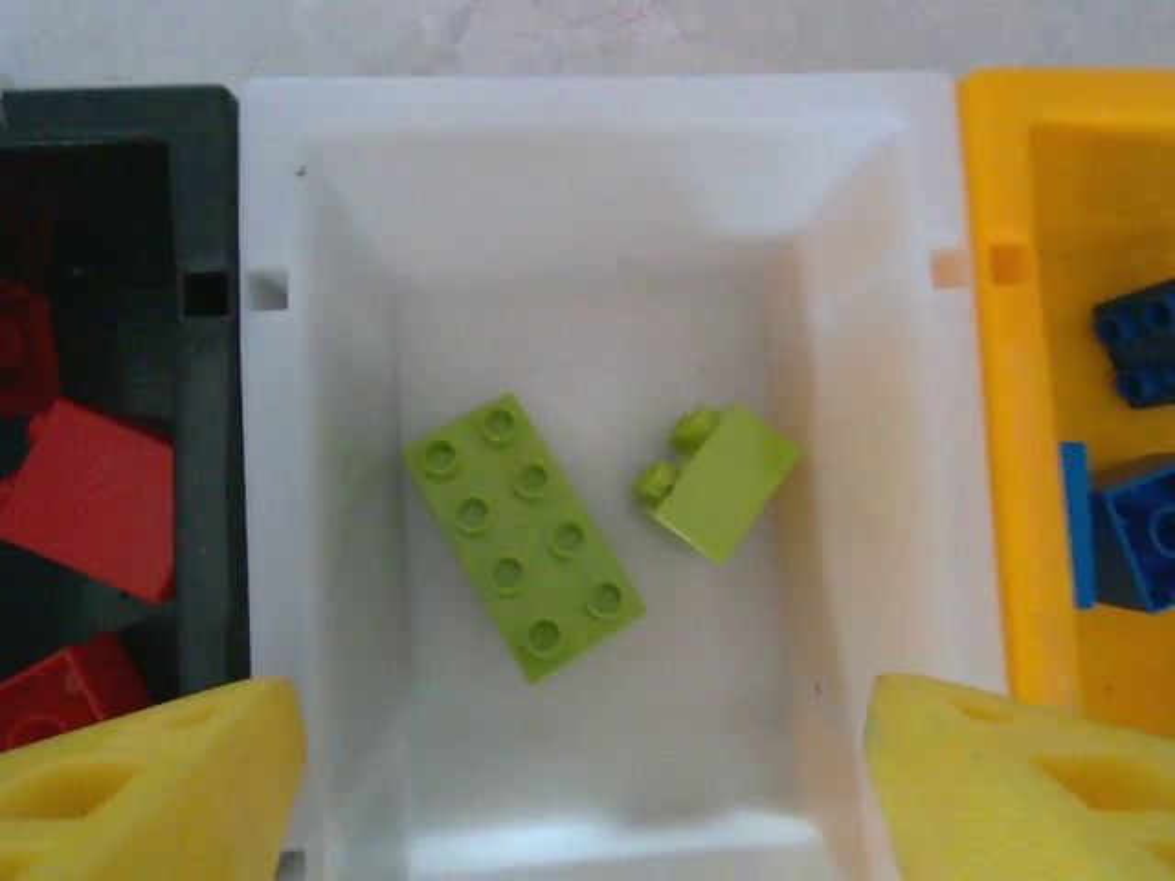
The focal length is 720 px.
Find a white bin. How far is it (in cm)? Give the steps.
Pixel: (606, 101)
Opposite edges: (247, 483), (985, 476)
Apparent span = √((985 - 247)² + (483 - 476)²) = 738 px
Physical span ≈ 11.8 cm
Depth = focal length × physical span / apparent span = 720 × 11.8 / 738 = 11.5 cm
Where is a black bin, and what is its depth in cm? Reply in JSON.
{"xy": [208, 406], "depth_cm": 11.1}
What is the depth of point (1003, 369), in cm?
11.7
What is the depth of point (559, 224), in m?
0.158
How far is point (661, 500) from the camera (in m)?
0.165
